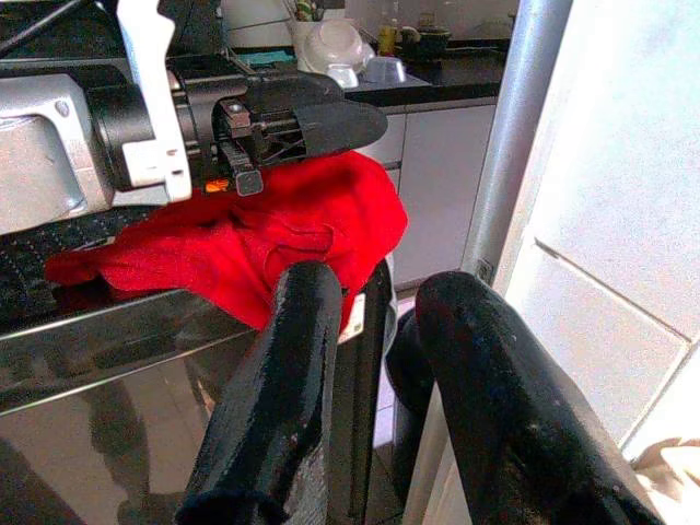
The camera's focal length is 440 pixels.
Give me the depth of the point at (326, 249). Answer in mm. A rough figure will do. Answer in a sentence.
Answer: The z-distance from the camera to the point at (326, 249) is 271 millimetres.
Depth estimate for the point at (315, 500), please. Answer in mm. A rough figure will do. Answer in a sentence.
Answer: The estimated depth of the point at (315, 500) from the camera is 62 millimetres.
between the point at (362, 59) and the point at (391, 245) which is further from camera
Answer in a sentence.
Answer: Between the point at (362, 59) and the point at (391, 245), the greater distance from the camera belongs to the point at (362, 59).
The point at (306, 51) is how far from the camera? Answer in mm. A rough figure will do. Answer in a sentence.
Answer: The camera is separated from the point at (306, 51) by 999 millimetres.
